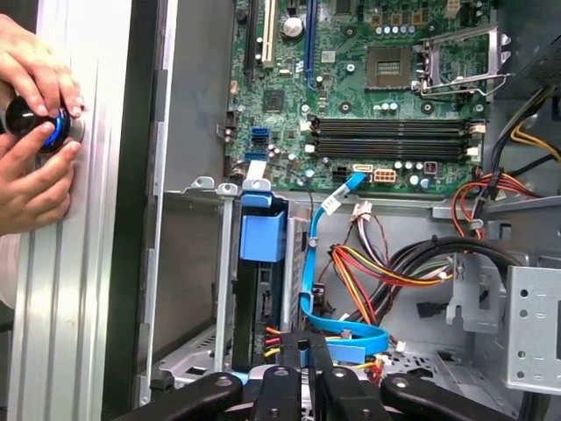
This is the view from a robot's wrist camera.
For this image, is the camera closer to the surface at (340,19) or not, when compared with the surface at (271,342)? True or false? -> false
In the actual world, the surface at (294,120) is how far from the surface at (340,19) in centimeters? Roughly is fine. -> roughly 11 cm
What's the distance from my viewpoint to the surface at (367,247) in centimeters? Roughly is fine. -> 31 cm or so.
Farther one, the surface at (186,167) or the surface at (541,314)? -> Probably the surface at (186,167).
What distance is the surface at (519,21) from the camera at in centimeters? Roughly is fine. -> The surface at (519,21) sits about 27 cm away.
For this image, determine the depth of the surface at (294,120). Answer in centimeters. Roughly is fine. -> 34 cm.
